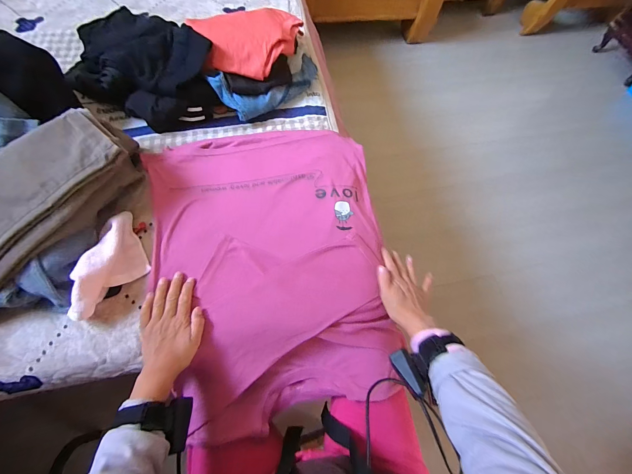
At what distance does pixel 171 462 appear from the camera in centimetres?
39.2

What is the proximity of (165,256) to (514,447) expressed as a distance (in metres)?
0.55

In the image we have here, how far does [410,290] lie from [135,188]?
572mm

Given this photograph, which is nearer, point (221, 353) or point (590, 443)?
point (221, 353)

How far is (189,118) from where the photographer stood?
2.173 ft

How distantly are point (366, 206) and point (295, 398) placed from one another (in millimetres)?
405

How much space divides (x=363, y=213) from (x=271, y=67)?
398 mm

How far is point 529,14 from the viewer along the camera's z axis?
5.556 feet

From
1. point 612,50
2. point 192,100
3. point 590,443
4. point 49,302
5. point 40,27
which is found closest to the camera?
point 49,302

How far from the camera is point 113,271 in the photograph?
48.0cm

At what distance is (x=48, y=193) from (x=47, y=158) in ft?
0.21

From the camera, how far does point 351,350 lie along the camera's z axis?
1.711 ft

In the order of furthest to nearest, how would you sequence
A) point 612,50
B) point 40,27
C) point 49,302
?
point 612,50 → point 40,27 → point 49,302

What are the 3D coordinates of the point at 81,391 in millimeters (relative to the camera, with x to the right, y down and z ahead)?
(-737, 484, 901)

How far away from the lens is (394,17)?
1.46 metres

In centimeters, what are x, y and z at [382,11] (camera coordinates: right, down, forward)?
(32.7, -111.2, 141.9)

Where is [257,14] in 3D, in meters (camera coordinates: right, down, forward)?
(-0.136, -0.516, 0.665)

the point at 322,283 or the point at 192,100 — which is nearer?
the point at 322,283

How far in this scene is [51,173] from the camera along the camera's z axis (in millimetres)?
463

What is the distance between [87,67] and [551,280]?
2.13 metres

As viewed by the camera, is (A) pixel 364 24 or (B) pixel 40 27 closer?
(B) pixel 40 27

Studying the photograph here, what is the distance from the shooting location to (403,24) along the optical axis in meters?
1.67

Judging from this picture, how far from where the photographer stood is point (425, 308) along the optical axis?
520 millimetres
